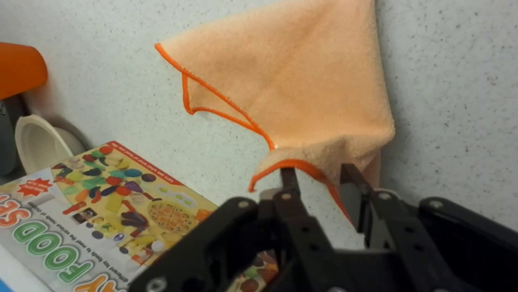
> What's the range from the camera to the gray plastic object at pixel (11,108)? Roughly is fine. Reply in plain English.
The z-distance from the camera to the gray plastic object at pixel (11,108) is 44 cm.
